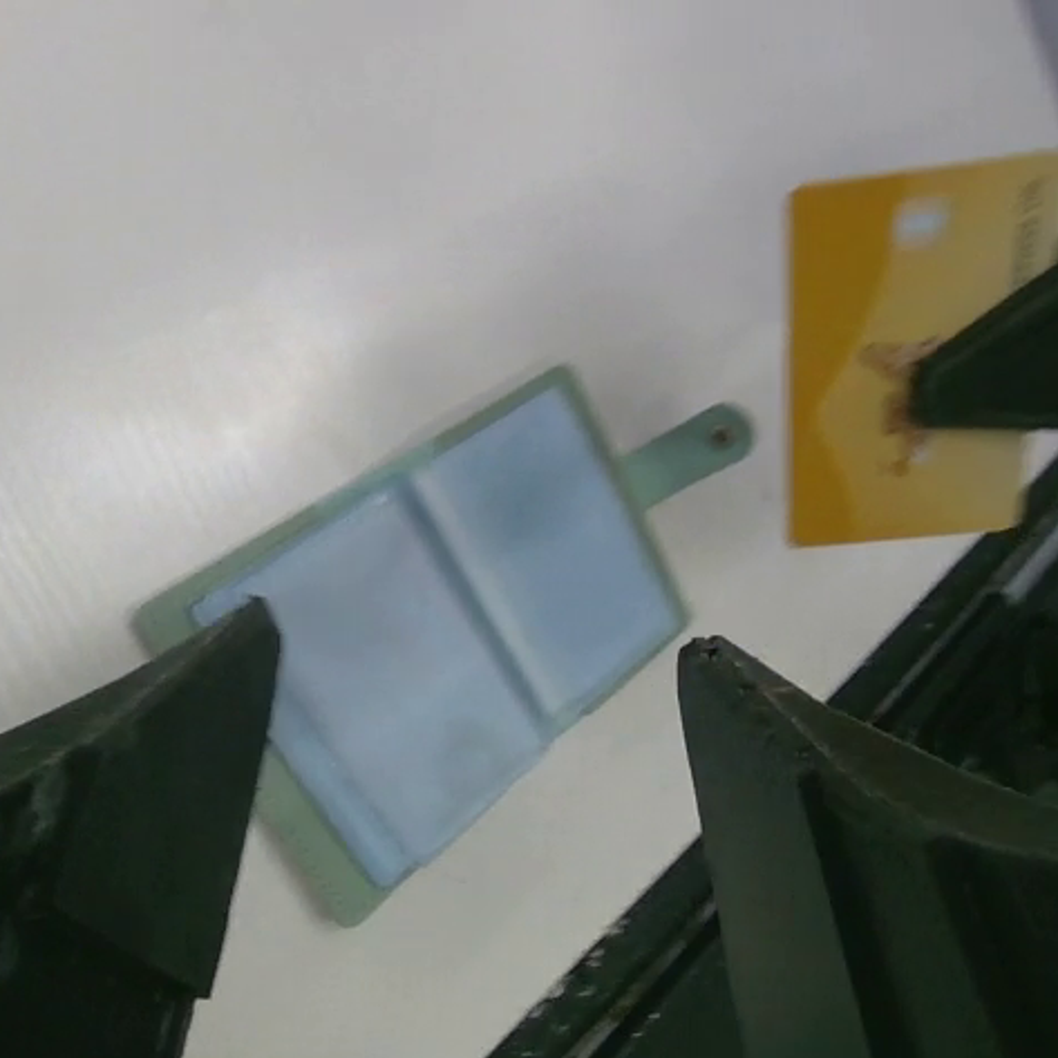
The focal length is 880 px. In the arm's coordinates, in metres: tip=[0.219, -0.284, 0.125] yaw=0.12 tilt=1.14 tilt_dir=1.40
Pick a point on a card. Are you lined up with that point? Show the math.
Card: at (902, 256)
Going straight down, the gripper lands at: (285, 675)
Offset right in the picture ≈ 0.082 m
Offset up in the picture ≈ 0.083 m
Picture right, in the arm's axes = (cos(yaw), sin(yaw)) = (cos(0.12), sin(0.12)) = (0.993, 0.120)
Picture up, in the arm's axes = (-sin(yaw), cos(yaw)) = (-0.120, 0.993)
Move = offset right × picture right + offset up × picture up = 0.082 × (0.993, 0.120) + 0.083 × (-0.120, 0.993) = (0.071, 0.092) m
Goal = tip + move = (0.219, -0.284) + (0.071, 0.092) = (0.290, -0.192) m
Length of the move = √(0.071² + 0.092²) = 0.116 m
Lined up (within 0.02 m)? 0.116 ≥ 0.02, so no
